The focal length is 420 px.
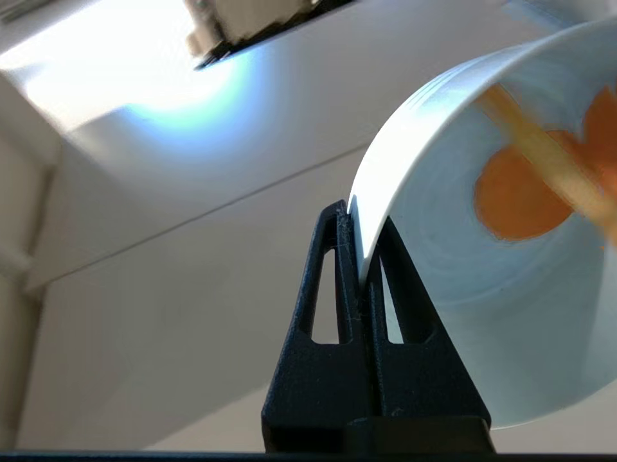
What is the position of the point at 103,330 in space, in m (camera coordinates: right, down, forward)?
(-0.198, 0.097, 0.407)

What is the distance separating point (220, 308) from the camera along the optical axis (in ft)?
1.26

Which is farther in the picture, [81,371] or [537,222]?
[81,371]

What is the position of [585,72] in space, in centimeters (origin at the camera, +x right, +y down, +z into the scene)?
(8.9, -5.1, 13.3)

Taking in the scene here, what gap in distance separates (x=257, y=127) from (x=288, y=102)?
0.06 meters

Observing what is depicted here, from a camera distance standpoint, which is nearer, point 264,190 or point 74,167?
point 264,190

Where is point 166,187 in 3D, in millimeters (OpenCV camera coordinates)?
(-178, -54, 530)

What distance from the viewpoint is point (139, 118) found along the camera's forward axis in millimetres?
668

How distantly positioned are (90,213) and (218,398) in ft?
1.10

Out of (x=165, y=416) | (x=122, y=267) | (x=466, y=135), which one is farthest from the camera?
(x=122, y=267)

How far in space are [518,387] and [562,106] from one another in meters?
0.11

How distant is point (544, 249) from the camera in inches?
7.30

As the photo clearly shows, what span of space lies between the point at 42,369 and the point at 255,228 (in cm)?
24.3

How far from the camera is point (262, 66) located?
669mm

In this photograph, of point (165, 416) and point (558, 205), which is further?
point (165, 416)

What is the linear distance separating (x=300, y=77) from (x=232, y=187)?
224mm

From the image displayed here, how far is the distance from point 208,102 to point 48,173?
0.886 ft

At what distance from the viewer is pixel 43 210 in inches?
23.47

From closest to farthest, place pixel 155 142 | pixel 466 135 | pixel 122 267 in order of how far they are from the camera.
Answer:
pixel 466 135 → pixel 122 267 → pixel 155 142

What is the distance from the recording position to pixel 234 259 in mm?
419

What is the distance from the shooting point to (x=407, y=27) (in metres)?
0.63

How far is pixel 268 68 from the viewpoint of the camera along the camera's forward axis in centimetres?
66.0

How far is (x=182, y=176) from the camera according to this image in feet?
1.76
